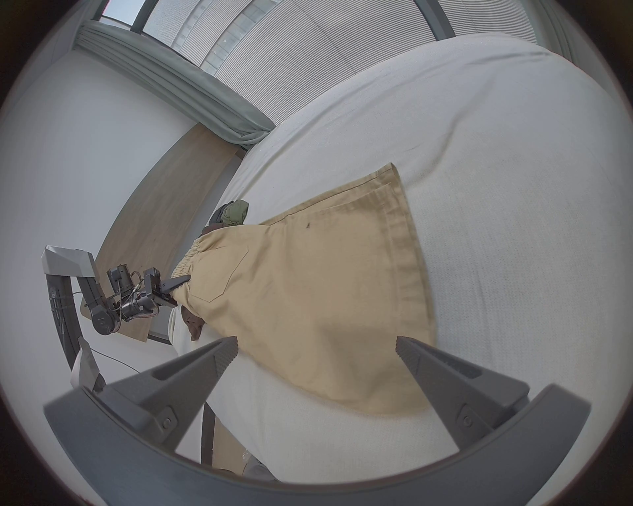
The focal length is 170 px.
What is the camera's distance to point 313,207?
0.272 meters

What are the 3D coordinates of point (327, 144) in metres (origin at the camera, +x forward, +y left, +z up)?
(0.366, -0.028, 0.260)

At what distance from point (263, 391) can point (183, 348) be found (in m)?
0.485

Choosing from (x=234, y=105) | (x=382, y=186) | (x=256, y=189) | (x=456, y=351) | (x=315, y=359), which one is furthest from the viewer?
(x=234, y=105)

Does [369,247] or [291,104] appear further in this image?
[291,104]

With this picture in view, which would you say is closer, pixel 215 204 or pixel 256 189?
pixel 256 189

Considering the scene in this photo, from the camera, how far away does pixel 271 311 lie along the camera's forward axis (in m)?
0.207

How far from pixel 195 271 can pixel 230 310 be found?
6.30 inches

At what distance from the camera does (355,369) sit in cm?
13.1

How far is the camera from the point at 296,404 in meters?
0.148

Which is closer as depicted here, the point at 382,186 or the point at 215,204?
the point at 382,186

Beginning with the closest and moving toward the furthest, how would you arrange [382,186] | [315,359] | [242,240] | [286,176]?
[315,359] < [382,186] < [242,240] < [286,176]

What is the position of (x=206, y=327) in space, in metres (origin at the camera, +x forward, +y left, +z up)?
(0.366, 0.275, -0.185)

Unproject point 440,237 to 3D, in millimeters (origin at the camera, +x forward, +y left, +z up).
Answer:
(136, -116, 16)

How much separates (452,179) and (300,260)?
0.210 meters

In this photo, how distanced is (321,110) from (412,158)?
600mm

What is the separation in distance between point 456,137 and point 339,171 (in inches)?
7.49

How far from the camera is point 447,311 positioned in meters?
0.110

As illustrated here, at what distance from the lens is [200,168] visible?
93.8 centimetres

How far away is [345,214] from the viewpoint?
222 mm

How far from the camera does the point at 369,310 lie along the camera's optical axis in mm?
150

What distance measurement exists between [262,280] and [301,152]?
0.387 meters

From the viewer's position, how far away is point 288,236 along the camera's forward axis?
0.892ft
